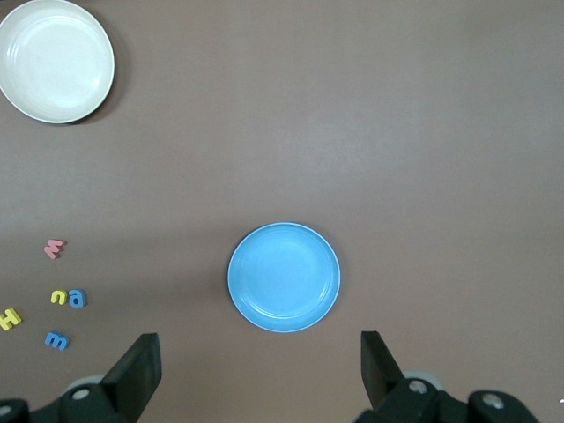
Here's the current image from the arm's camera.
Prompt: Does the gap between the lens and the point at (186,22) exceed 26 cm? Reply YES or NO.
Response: YES.

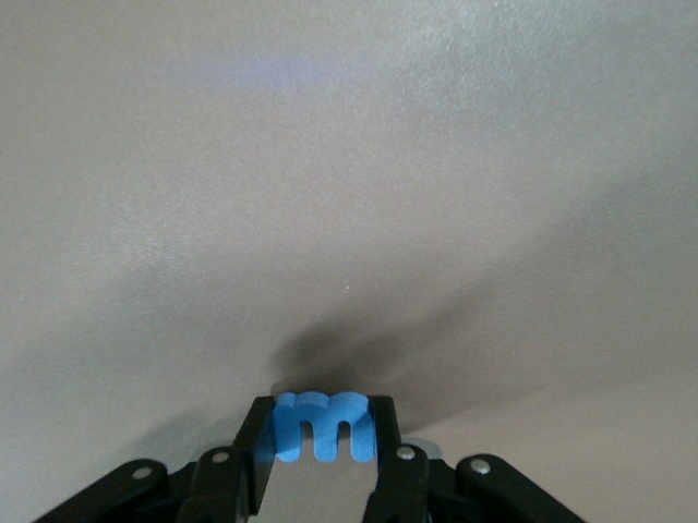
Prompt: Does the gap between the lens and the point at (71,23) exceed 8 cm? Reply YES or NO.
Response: YES.

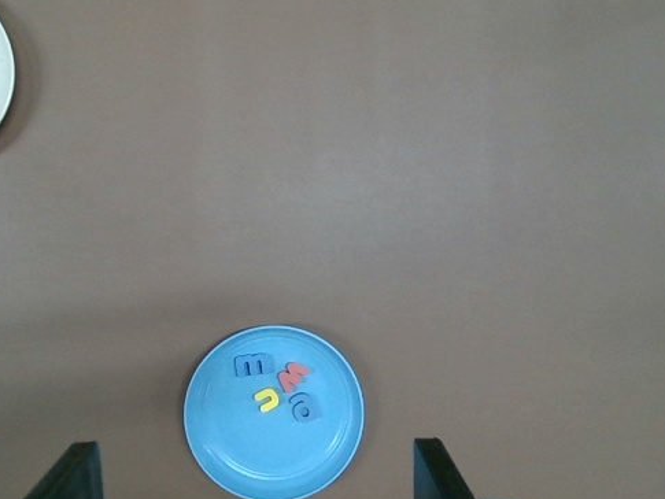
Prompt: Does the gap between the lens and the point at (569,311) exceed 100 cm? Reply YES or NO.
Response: NO.

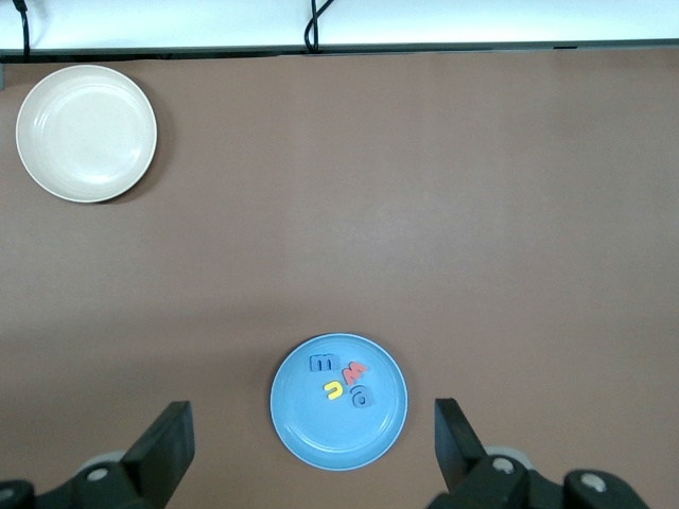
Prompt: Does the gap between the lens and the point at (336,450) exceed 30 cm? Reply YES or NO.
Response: YES.

